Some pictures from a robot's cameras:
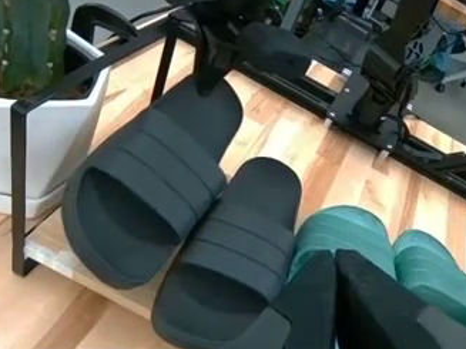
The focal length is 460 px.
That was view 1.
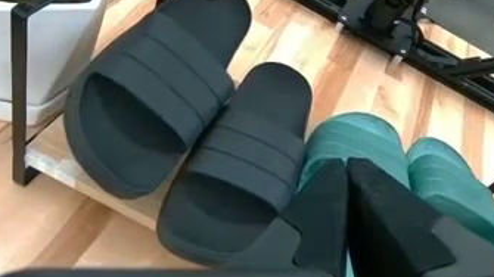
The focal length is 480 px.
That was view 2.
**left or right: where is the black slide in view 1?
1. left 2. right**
1. left

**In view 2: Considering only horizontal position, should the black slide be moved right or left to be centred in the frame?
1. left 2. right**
2. right

